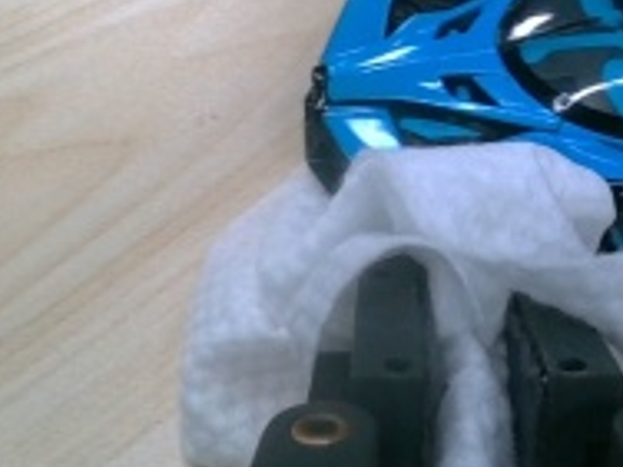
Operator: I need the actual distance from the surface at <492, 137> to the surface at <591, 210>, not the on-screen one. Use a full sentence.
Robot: The direct distance between the surface at <492, 137> and the surface at <591, 210> works out to 1.2 inches.
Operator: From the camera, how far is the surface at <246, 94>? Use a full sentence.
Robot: Looking through the camera, the surface at <246, 94> is about 5.6 inches away.
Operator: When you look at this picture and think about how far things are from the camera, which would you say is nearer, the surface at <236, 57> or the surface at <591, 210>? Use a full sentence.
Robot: Out of the surface at <236, 57> and the surface at <591, 210>, closest to the camera is the surface at <591, 210>.
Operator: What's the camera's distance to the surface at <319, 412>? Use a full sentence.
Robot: Seen from the camera, the surface at <319, 412> lies at a depth of 2.3 inches.
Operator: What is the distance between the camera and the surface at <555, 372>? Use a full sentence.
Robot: The photo places the surface at <555, 372> at a depth of 2.3 inches.
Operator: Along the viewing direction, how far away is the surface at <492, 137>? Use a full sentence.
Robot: The distance between the camera and the surface at <492, 137> comes out to 4.3 inches.
